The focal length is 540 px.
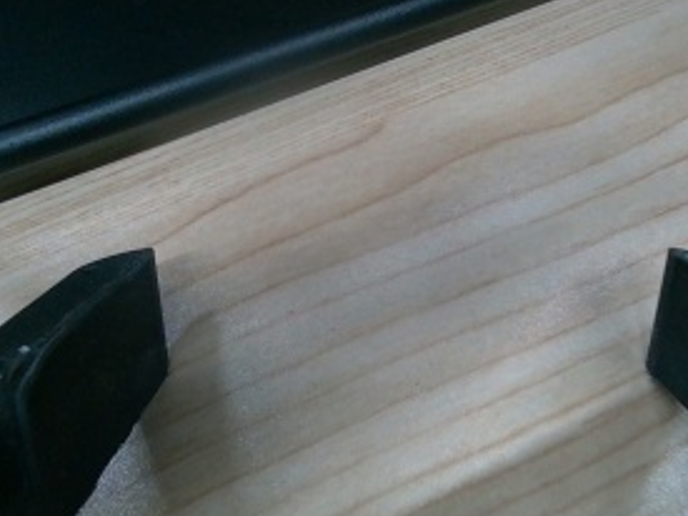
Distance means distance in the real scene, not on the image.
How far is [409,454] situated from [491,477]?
1.6 cm

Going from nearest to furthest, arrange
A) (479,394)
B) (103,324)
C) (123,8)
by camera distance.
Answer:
(103,324)
(479,394)
(123,8)

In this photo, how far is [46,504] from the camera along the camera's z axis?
0.213ft

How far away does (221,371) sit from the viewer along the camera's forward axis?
4.51 inches

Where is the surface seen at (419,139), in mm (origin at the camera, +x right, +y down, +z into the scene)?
(20, -31, 140)

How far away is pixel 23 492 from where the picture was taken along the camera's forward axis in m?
0.063

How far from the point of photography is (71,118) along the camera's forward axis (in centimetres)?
12.2

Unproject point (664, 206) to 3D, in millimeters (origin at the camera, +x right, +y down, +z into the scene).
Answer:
(79, -13, 131)

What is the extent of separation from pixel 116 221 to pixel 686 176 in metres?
0.142

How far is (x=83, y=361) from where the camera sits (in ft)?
0.238

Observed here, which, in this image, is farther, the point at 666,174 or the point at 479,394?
the point at 666,174

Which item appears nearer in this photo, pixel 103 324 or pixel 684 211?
pixel 103 324

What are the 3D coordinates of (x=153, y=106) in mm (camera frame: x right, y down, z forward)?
(-44, -35, 125)

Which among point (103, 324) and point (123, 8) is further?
point (123, 8)

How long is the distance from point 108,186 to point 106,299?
6.6cm

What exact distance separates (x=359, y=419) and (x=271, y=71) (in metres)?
0.082

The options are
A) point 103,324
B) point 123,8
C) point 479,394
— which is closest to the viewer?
point 103,324

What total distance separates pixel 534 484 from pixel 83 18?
148 millimetres

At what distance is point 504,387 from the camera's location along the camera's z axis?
0.113 metres

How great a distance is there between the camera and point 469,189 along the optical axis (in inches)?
5.26

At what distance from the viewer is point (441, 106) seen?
0.144m

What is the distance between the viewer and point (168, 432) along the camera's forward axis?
4.32 inches
